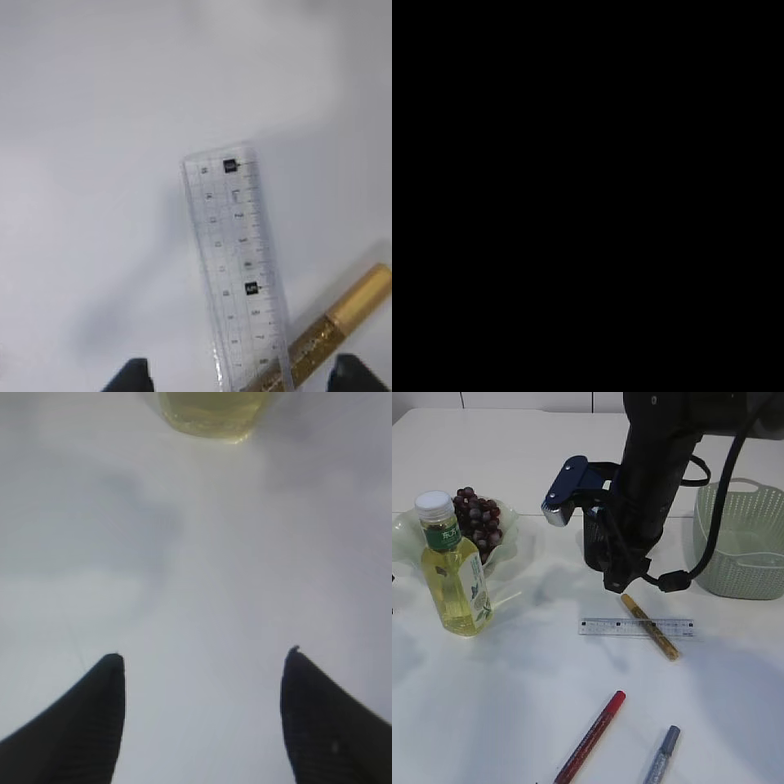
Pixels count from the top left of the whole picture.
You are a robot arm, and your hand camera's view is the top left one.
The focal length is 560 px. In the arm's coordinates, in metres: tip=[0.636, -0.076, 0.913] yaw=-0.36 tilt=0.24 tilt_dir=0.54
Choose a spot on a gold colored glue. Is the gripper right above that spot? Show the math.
Gold colored glue: at (357, 299)
Where the gripper would land: (191, 249)
Error right in the picture ~ 0.067 m
Error up in the picture ~ -0.021 m
Picture right, in the arm's axes = (cos(yaw), sin(yaw)) = (cos(-0.36), sin(-0.36)) = (0.936, -0.352)
Picture up, in the arm's axes = (-sin(yaw), cos(yaw)) = (0.352, 0.936)
Move = error right * picture right + error up * picture up = 0.067 * (0.936, -0.352) + (-0.021) * (0.352, 0.936) = (0.055, -0.043) m
Goal = tip + move = (0.636, -0.076) + (0.055, -0.043) = (0.691, -0.119) m
Length of the move = sqrt(0.055**2 + (-0.043)**2) = 0.070 m
Lined up (within 0.02 m)? 0.070 >= 0.02, so no
